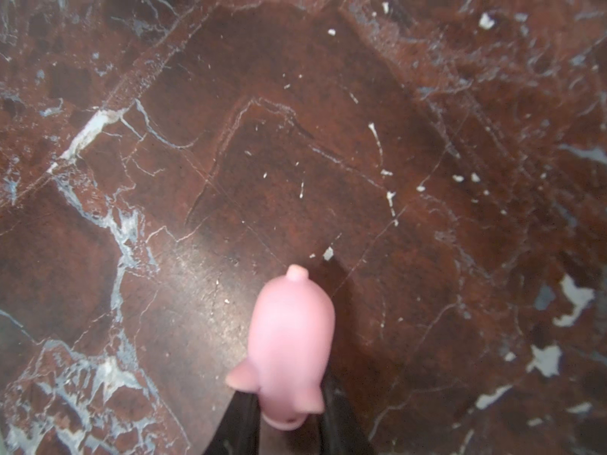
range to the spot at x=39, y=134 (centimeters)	13.6
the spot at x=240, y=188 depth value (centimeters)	11.8
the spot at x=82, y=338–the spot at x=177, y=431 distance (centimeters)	6.3
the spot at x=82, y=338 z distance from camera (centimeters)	11.7
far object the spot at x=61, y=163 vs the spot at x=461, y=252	spot at x=61, y=163
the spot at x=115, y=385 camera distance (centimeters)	11.2
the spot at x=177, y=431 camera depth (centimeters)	10.6
